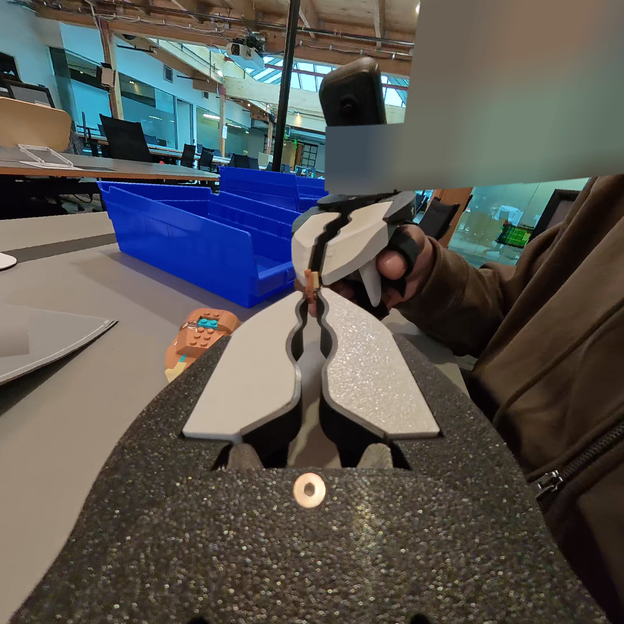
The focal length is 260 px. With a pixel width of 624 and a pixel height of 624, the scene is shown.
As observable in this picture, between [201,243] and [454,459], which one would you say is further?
[201,243]

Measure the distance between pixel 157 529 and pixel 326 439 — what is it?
0.170m

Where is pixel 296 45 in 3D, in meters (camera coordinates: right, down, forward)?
(-0.287, -5.065, 4.973)

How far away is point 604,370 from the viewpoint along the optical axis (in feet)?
0.544

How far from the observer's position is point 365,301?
20.7cm

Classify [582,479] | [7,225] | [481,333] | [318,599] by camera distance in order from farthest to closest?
1. [7,225]
2. [481,333]
3. [582,479]
4. [318,599]

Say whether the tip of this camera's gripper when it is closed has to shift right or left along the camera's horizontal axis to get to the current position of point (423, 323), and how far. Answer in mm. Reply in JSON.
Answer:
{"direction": "right", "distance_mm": 141}

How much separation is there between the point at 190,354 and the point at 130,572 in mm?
178

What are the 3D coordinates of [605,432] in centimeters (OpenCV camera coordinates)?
(17.1, 7.0, 15.3)

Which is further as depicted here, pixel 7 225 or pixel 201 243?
pixel 7 225

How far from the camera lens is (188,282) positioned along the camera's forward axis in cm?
38.1

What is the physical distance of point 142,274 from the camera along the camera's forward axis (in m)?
0.375

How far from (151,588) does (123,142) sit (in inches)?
135.30

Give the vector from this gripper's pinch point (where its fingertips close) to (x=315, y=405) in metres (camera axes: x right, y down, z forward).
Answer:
(0.004, 0.090, 0.083)

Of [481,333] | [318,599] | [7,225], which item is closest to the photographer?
[318,599]

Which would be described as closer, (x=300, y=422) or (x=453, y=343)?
(x=300, y=422)

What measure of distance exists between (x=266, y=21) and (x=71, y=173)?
548.3cm

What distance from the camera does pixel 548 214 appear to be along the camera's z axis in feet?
2.424

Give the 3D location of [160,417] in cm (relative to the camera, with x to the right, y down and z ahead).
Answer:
(-3.9, 2.7, 6.7)

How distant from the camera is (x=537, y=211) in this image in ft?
11.747

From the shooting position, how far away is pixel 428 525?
45mm

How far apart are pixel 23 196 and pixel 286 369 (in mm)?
2177

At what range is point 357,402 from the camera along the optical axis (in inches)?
2.80

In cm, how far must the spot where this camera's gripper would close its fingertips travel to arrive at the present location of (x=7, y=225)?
59.7

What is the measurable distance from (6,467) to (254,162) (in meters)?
5.466

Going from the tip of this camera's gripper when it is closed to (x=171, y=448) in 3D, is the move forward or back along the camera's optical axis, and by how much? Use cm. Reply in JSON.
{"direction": "back", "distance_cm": 8.4}

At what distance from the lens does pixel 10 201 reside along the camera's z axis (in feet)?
4.960
